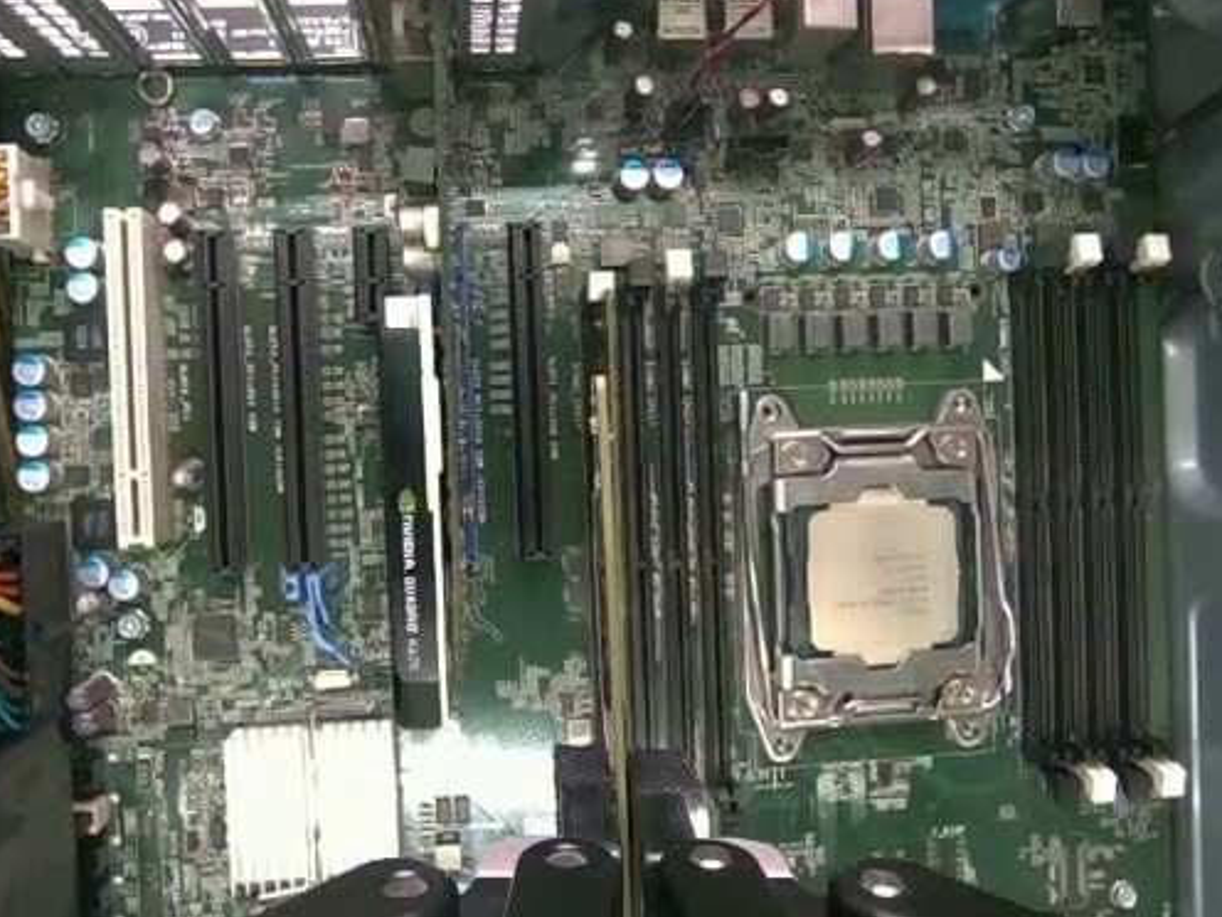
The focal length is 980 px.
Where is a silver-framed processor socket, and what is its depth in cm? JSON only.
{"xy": [883, 578], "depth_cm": 27.0}
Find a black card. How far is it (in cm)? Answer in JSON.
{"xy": [415, 513], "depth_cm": 19.6}
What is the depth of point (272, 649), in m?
0.26
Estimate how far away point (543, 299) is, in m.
0.26
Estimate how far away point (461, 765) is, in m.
0.27
